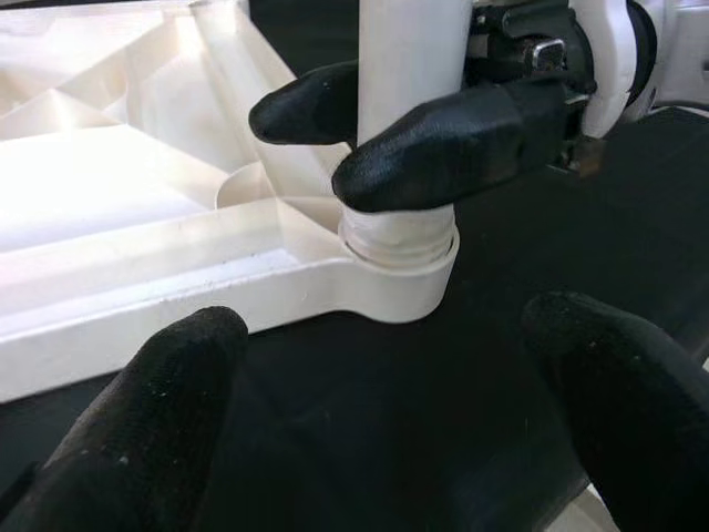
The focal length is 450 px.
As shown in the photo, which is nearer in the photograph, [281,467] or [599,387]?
[599,387]

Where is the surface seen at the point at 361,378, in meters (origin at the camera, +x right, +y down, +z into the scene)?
(0.001, 0.049, 0.198)

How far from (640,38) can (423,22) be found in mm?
84

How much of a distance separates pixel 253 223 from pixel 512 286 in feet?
0.451

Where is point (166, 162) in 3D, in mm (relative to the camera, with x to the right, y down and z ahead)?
(-102, -55, 238)

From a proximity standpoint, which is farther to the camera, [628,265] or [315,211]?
[628,265]

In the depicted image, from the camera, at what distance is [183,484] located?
0.213ft

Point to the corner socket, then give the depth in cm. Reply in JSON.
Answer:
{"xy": [399, 259], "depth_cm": 18.5}

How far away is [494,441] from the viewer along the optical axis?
0.594 feet

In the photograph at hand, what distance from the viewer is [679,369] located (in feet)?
0.213

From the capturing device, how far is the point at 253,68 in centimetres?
33.1

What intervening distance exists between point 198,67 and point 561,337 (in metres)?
0.352

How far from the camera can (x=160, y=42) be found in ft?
1.168

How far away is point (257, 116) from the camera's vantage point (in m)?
0.191

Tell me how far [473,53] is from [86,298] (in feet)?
0.623

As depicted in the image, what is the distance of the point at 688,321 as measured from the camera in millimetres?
236

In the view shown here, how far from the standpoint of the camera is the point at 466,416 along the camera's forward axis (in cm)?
18.8

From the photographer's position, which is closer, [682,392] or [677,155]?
[682,392]
